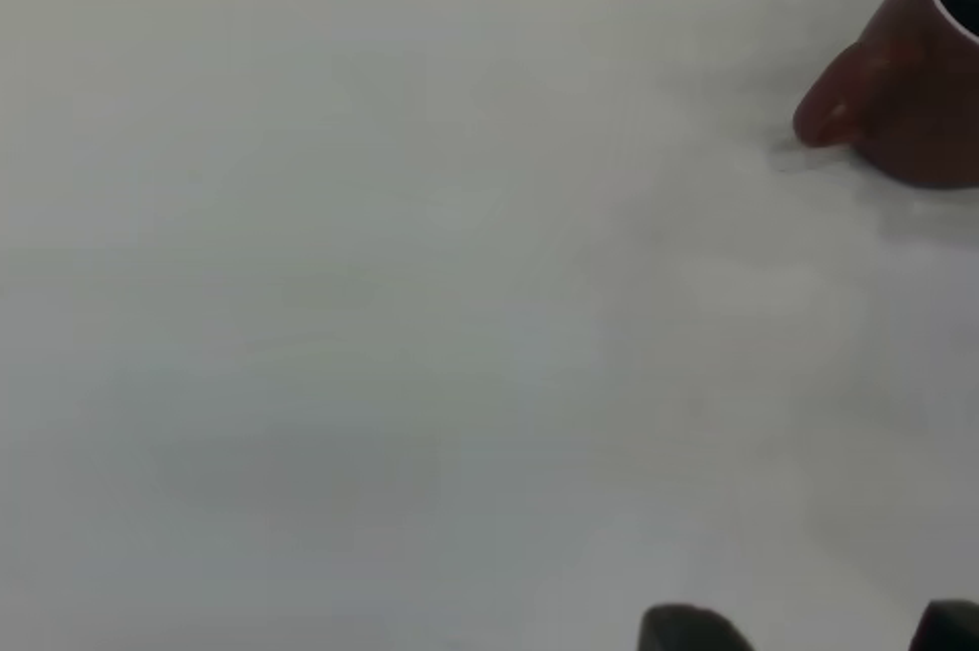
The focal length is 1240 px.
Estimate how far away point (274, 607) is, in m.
0.489
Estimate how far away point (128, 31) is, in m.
0.613
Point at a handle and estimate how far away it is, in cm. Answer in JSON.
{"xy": [832, 114], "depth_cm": 54.5}
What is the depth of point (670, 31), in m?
0.618
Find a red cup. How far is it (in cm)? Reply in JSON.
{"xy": [895, 98], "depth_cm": 53.7}
